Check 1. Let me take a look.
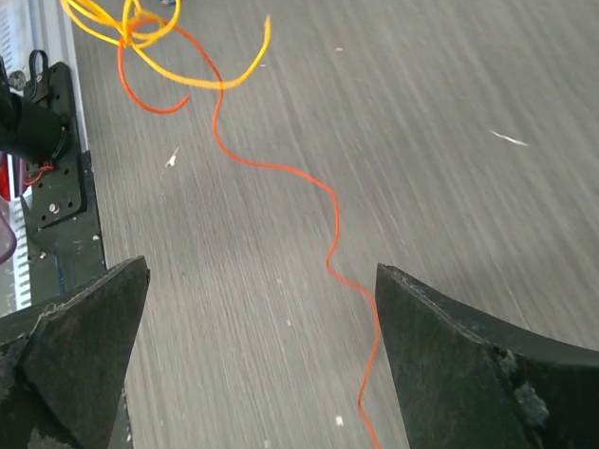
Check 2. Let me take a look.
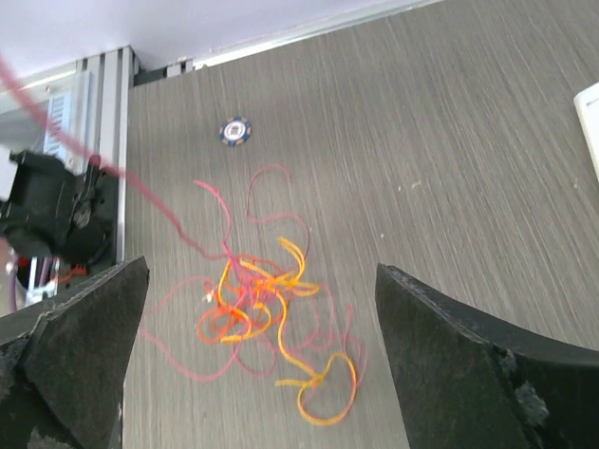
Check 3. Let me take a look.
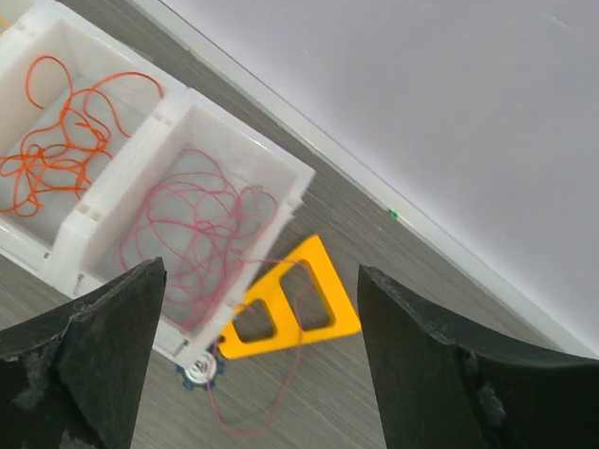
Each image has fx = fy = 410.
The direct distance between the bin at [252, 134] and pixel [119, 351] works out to 9.6 in.
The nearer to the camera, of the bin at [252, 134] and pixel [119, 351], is pixel [119, 351].
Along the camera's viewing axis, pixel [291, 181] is 13.4 in out.
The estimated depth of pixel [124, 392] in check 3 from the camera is 4.2 in.
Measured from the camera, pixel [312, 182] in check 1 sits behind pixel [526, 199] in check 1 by 2.1 in.
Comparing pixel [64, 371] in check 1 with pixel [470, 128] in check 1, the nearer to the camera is pixel [64, 371] in check 1.
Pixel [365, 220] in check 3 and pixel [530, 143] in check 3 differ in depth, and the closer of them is pixel [530, 143] in check 3.
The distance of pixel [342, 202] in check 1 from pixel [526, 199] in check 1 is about 5.1 in.
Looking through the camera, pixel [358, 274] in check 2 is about 16.2 in away.
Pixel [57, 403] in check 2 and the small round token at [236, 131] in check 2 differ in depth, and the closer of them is pixel [57, 403] in check 2.
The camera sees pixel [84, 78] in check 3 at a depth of 14.1 in.
